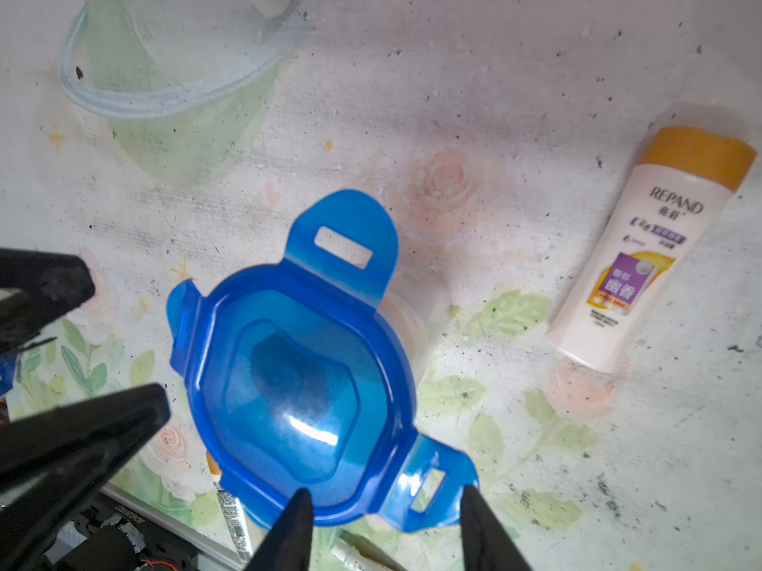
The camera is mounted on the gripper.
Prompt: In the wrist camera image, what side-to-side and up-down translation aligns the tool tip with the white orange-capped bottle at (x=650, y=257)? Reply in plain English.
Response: Move the gripper 5.3in right and 1.3in up.

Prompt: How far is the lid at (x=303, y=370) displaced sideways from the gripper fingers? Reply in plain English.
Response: 1.0in left, approximately.

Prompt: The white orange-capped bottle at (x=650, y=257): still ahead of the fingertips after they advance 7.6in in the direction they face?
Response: no

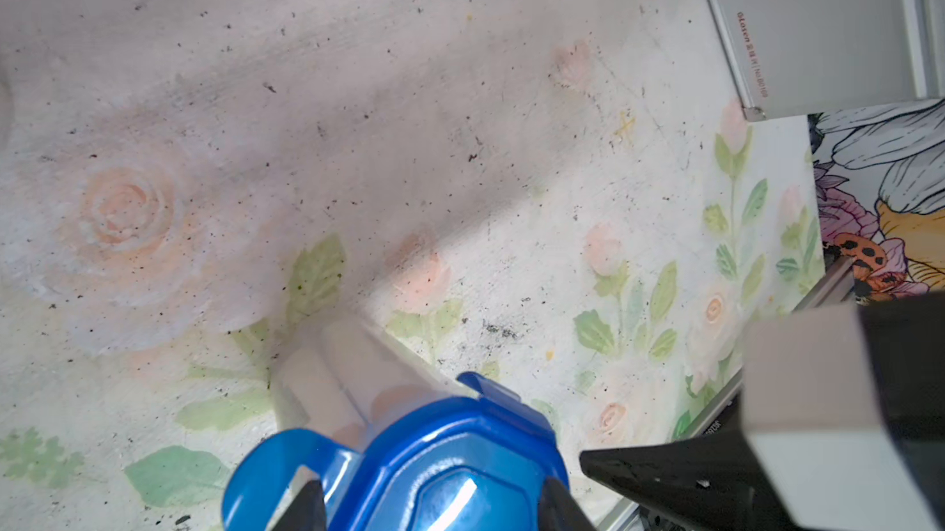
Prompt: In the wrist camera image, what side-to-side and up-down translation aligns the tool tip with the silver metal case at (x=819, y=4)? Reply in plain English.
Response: Move the gripper 10.8in right and 4.1in up.

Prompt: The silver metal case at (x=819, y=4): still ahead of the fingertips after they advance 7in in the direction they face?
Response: yes

